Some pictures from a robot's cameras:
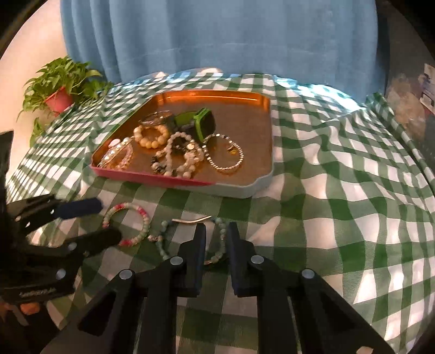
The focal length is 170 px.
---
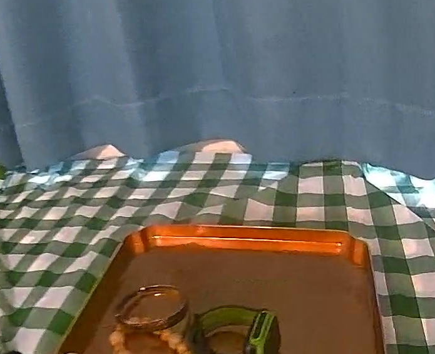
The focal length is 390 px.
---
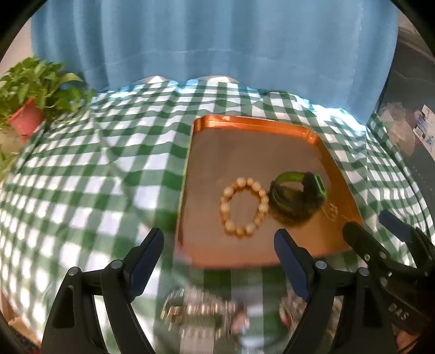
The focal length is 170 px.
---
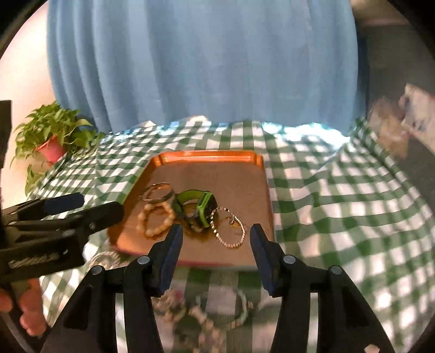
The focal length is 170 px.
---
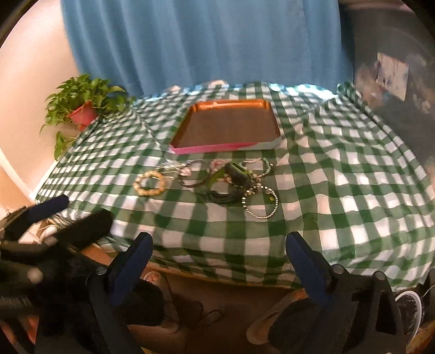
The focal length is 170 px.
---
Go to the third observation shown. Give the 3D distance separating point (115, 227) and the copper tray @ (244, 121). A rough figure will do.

11 in

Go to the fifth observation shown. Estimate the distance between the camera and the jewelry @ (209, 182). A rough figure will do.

12 in

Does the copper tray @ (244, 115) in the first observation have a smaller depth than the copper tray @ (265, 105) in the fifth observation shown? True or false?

True

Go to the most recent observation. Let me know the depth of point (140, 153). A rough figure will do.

16 in

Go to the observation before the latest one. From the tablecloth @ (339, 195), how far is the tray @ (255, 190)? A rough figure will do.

6 in

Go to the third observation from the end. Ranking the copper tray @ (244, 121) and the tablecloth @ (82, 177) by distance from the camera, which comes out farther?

The copper tray

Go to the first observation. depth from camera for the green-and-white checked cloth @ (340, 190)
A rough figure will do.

6 in

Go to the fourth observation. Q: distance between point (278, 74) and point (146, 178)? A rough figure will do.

16 in

